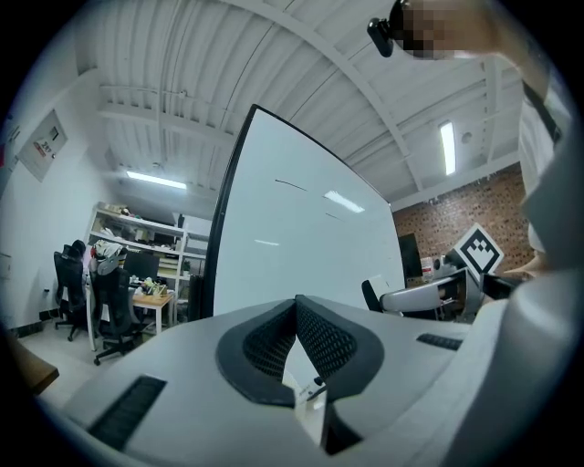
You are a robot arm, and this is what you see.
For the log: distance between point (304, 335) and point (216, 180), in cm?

293.2 centimetres

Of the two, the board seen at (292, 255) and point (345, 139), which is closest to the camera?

the board seen at (292, 255)

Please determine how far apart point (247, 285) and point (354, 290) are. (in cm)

35.3 centimetres

